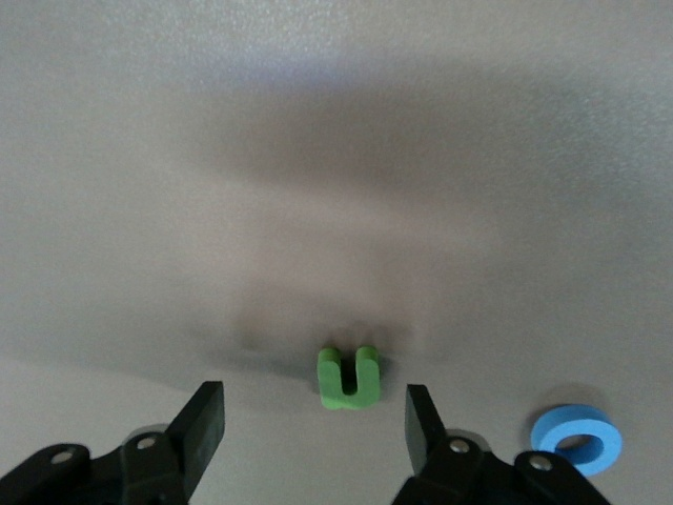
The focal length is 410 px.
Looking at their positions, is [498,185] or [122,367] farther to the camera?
[122,367]

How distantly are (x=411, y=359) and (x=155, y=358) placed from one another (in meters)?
0.104

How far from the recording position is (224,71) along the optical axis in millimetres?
122

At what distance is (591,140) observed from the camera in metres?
0.125

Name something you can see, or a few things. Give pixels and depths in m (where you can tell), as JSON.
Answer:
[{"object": "green letter", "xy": [348, 378], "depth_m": 0.165}, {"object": "blue ring", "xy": [575, 439]}]

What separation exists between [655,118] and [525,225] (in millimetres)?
47

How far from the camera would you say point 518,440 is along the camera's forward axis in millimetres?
175

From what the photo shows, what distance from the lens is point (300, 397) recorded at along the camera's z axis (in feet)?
0.559

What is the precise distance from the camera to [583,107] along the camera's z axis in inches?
4.77

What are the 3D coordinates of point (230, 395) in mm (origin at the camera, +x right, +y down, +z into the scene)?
(-46, 58, 172)

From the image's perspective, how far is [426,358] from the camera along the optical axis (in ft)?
0.524

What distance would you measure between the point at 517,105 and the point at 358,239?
6.5 centimetres

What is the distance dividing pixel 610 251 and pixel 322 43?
0.117 metres

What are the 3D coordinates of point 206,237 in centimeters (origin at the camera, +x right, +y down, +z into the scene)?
(-4.7, -0.7, 14.3)

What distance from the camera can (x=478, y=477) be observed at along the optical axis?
10.2 centimetres

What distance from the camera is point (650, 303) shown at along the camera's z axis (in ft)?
0.478

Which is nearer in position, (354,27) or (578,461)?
(354,27)

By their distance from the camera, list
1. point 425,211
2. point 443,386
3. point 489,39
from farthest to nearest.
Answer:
point 443,386 → point 425,211 → point 489,39
